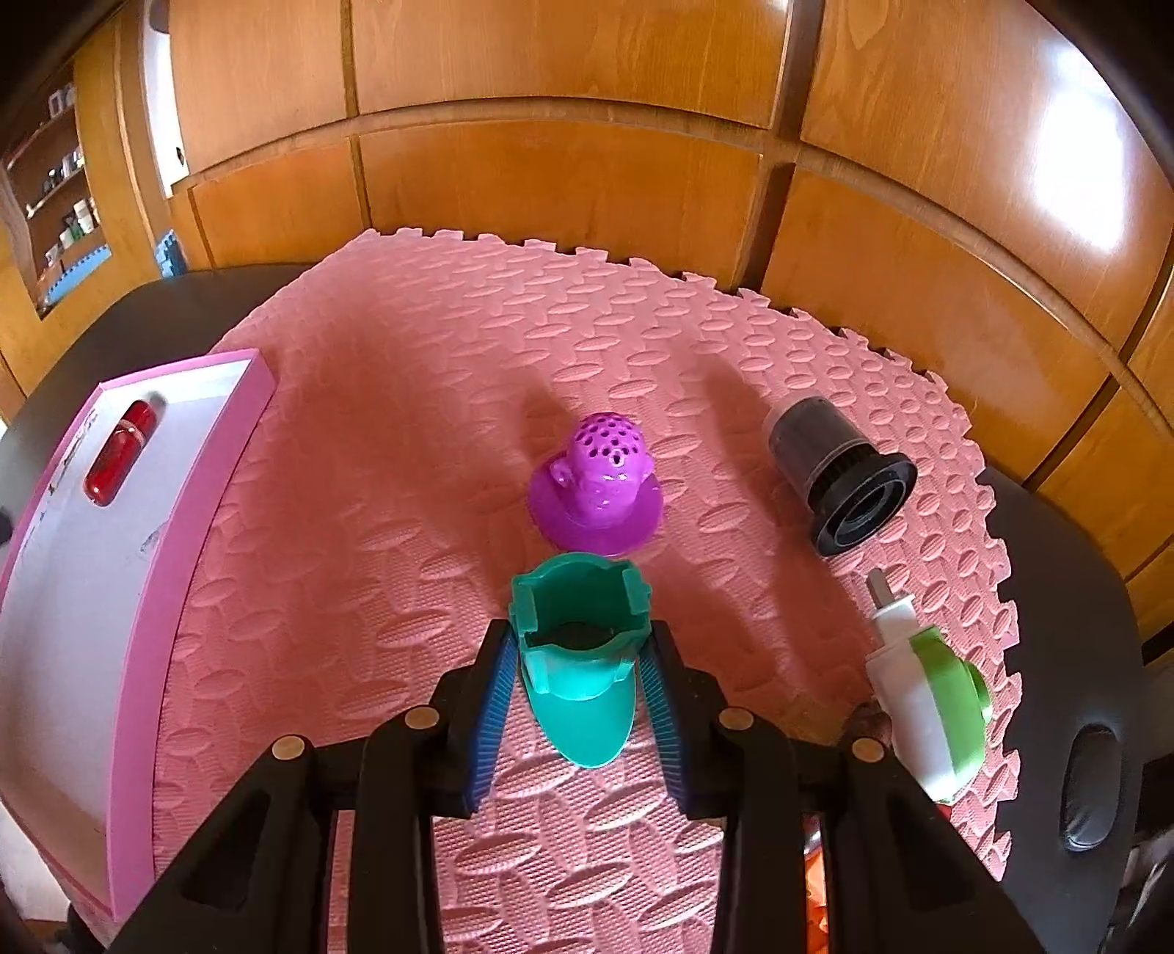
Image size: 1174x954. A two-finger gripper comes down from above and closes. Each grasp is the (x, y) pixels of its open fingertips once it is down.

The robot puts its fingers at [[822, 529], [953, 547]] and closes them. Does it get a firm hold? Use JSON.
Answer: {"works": false, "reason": "slips"}

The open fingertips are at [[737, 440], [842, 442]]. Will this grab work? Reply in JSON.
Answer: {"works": true}

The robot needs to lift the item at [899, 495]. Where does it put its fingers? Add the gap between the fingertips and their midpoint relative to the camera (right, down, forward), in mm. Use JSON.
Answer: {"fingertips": [[767, 409], [907, 533]], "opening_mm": 90, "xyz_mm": [120, -20, 182]}

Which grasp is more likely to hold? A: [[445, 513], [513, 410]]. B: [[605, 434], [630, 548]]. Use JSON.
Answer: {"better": "B", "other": "misses"}

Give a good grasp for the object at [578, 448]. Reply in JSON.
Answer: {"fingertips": [[500, 470], [692, 522]]}

